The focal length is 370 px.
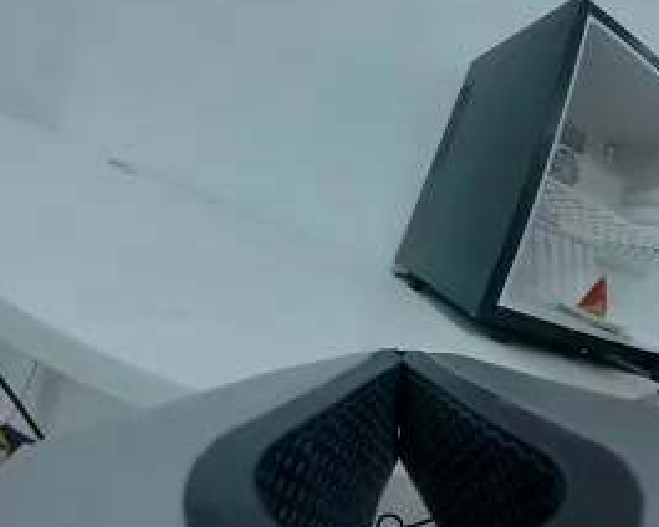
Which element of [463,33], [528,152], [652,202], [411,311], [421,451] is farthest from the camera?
[463,33]

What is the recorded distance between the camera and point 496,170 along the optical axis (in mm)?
469

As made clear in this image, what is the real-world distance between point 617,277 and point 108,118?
3.450 ft

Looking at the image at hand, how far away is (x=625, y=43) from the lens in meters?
0.37

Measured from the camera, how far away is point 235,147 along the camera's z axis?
70.1 cm

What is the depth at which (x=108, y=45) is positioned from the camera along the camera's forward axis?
25.25 inches

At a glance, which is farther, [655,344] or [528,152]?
[655,344]

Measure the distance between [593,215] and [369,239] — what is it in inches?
16.47

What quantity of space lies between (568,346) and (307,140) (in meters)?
0.58

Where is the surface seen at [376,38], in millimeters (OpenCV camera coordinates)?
(87, -461, 675)

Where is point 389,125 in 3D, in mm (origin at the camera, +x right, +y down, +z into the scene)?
(117, -276, 713)

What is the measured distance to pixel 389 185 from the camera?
28.97 inches

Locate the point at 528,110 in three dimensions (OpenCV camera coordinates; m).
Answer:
(0.264, -0.197, 0.424)

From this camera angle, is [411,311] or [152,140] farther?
[152,140]

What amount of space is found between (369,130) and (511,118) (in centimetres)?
31.4

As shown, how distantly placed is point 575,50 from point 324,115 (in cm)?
47.2

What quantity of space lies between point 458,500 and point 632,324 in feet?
2.28

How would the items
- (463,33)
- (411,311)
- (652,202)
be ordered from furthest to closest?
(463,33)
(652,202)
(411,311)

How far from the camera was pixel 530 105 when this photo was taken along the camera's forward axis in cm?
42.1

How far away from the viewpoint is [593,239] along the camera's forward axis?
0.66 metres

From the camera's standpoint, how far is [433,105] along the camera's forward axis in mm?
711

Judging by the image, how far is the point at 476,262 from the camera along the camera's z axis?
1.496ft
